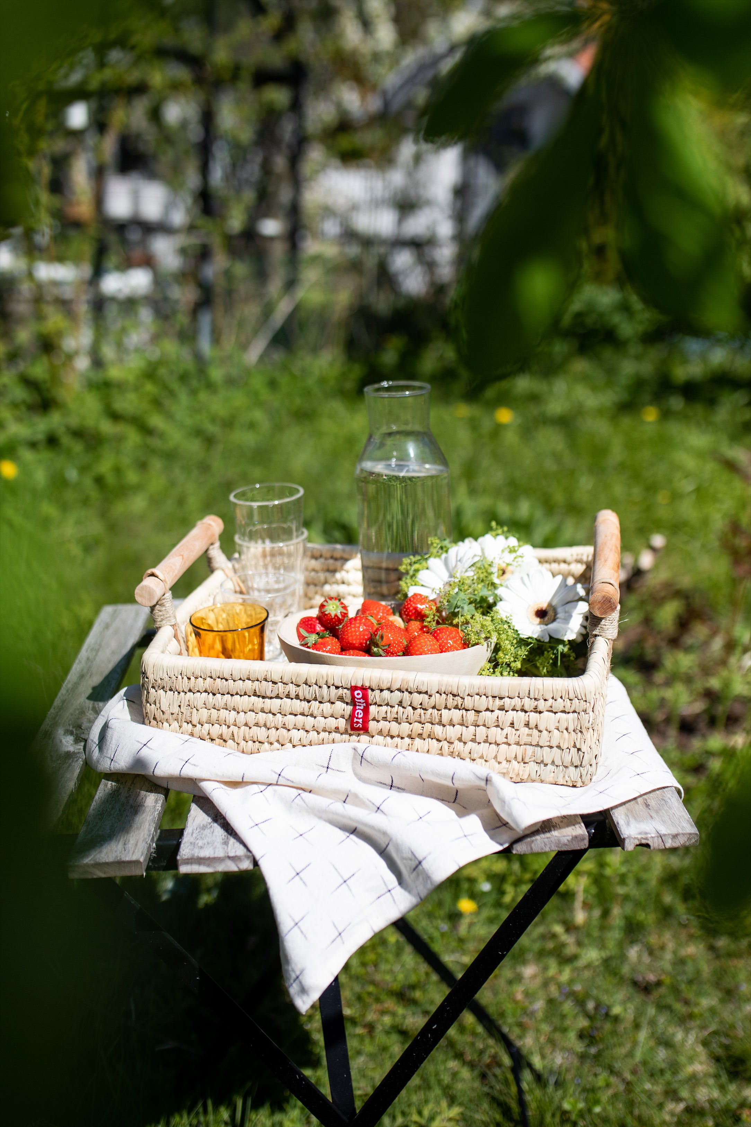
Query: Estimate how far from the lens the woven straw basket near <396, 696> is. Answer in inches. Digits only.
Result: 42.2
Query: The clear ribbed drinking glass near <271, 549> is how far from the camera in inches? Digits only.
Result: 52.8
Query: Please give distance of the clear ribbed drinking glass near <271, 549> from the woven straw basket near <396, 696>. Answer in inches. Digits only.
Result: 12.7
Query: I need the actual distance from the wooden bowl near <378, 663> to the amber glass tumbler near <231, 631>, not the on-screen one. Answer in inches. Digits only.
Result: 6.3
